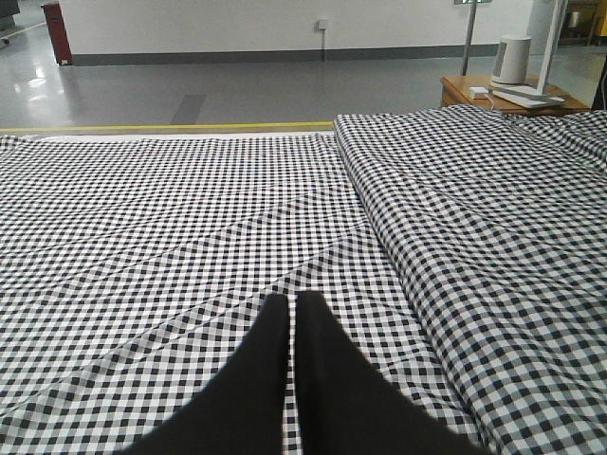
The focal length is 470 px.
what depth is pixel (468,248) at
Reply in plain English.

I'd say 30.8 inches.

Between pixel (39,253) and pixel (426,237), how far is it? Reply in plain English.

I'd say 29.4 inches.

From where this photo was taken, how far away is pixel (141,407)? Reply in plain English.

About 24.1 inches from the camera.

